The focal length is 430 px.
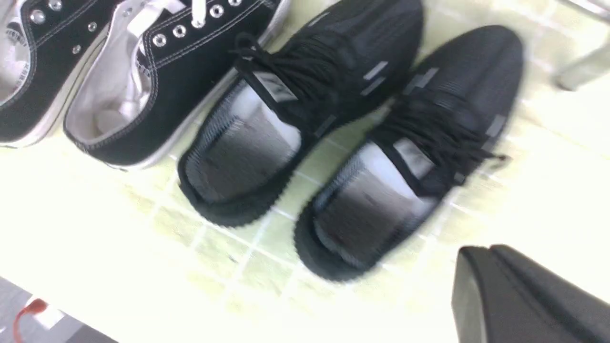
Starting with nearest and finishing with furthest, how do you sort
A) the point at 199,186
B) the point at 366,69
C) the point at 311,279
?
the point at 199,186 → the point at 366,69 → the point at 311,279

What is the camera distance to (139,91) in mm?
369

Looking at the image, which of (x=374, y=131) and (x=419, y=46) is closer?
(x=374, y=131)

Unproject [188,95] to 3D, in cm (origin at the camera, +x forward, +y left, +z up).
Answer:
(36.4, 10.5, 7.1)

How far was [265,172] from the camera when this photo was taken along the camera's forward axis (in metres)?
0.33

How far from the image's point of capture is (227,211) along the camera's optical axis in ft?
1.08

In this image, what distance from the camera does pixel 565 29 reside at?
409 mm

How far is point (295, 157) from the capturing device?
0.33 meters

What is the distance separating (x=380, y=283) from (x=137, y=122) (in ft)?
0.82

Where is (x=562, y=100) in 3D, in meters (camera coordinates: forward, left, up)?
(0.405, -0.232, 0.074)

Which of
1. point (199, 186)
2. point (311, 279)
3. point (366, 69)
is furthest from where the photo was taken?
point (311, 279)

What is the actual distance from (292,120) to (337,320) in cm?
19.4

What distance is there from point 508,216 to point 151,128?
32.2 cm

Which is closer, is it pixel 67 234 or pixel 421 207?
pixel 421 207

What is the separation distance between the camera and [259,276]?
0.39 metres

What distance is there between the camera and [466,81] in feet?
1.14

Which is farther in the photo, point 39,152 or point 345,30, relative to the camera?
point 39,152

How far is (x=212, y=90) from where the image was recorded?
38.0 centimetres

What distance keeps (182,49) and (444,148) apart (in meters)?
0.22

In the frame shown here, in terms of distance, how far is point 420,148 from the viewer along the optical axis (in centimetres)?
30.4

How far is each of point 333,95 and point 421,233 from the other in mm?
155

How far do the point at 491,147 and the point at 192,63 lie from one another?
257 mm

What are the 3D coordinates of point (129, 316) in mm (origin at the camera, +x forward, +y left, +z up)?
(391, 166, -123)
